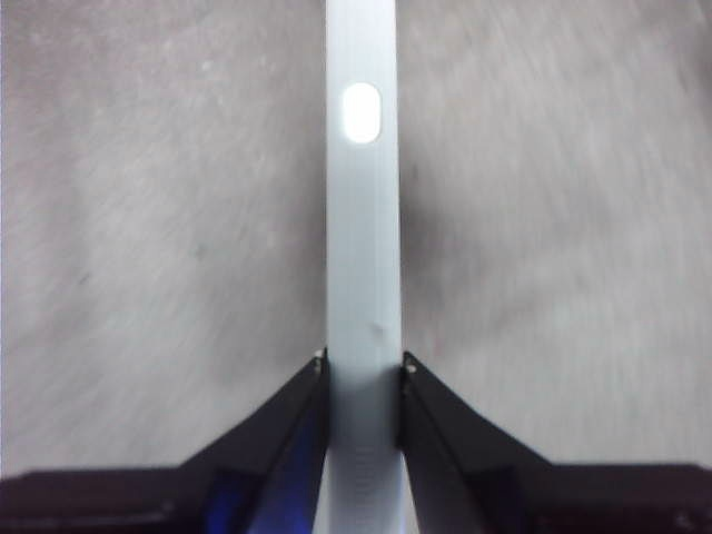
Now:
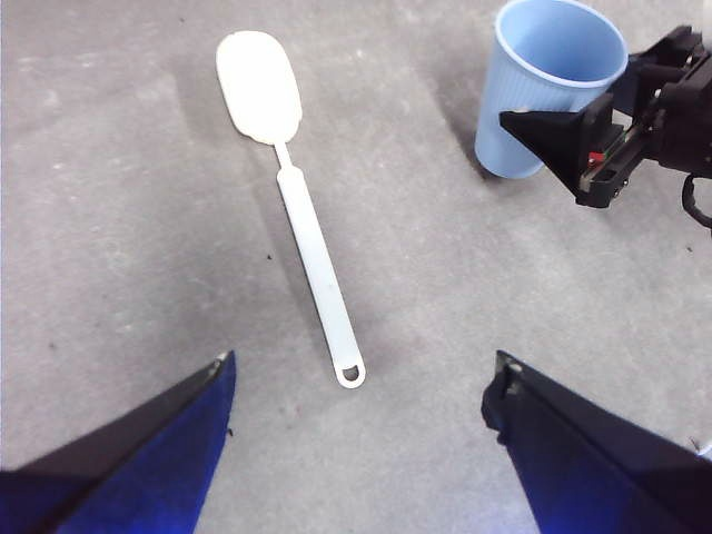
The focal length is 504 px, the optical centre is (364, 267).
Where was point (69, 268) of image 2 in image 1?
[220, 174]
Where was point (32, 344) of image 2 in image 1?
[187, 246]
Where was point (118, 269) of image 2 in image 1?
[265, 178]
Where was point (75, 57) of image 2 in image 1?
out of view
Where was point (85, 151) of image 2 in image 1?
[234, 53]
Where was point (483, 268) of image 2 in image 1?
[674, 198]
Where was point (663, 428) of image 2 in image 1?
out of view
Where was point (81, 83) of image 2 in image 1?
out of view
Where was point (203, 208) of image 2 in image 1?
hidden
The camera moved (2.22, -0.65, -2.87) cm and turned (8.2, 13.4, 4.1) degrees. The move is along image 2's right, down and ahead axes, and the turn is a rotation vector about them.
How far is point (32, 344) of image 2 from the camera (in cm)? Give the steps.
In image 1: (187, 246)
Lens distortion: small
With the camera's turn undone = (187, 246) rotated by (-8.2, -13.4, -4.1) degrees = (39, 339)
Disparity in x = 39 − 32 = 7 px, too small to triangulate
Depth ≈ 31.8 cm
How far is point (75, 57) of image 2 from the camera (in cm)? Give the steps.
In image 1: out of view, so can't triangulate
Depth ≈ 41.3 cm
